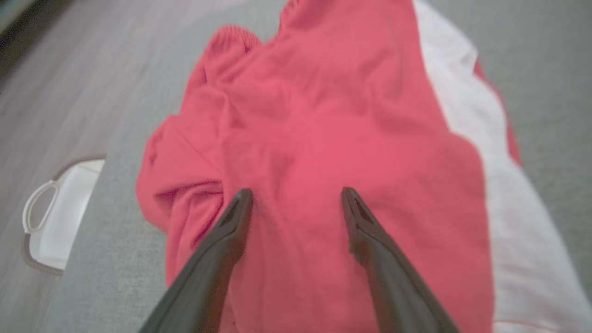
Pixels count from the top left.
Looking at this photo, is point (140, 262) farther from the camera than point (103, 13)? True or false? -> false
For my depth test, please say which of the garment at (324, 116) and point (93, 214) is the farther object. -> It's point (93, 214).
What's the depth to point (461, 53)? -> The camera is 14.3 cm from point (461, 53).
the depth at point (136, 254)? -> I'd say 15.0 cm.
